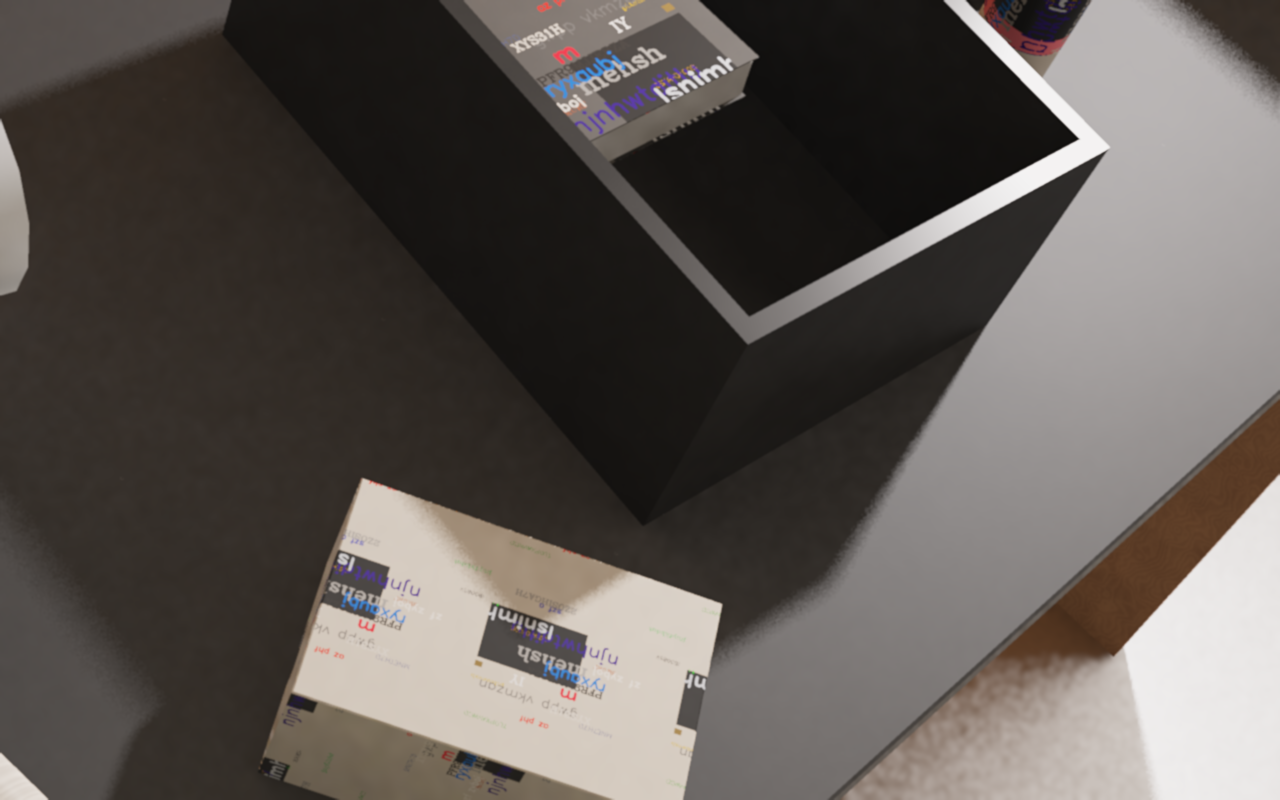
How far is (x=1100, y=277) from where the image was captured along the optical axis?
1629 mm

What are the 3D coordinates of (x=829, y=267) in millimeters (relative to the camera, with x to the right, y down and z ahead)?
(116, -81, 1554)

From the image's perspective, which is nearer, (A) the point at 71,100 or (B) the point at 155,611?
(B) the point at 155,611

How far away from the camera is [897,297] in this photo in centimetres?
138.6

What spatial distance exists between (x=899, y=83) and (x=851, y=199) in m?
0.097

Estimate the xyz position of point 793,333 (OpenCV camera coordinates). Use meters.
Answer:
(0.079, -0.034, 1.306)

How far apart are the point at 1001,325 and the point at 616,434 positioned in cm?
31.5

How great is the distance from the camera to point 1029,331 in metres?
1.580

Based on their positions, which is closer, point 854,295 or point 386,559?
point 386,559

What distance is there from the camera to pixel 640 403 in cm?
135.3

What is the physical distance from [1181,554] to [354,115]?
47.26 inches

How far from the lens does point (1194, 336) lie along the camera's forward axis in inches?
63.97

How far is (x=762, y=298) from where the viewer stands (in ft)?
4.990

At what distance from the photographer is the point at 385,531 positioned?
1.241 m

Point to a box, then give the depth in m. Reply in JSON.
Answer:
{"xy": [487, 668], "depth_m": 1.214}

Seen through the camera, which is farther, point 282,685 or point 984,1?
point 984,1

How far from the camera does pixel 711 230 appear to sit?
1.541 m

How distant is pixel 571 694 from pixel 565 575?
0.068 meters
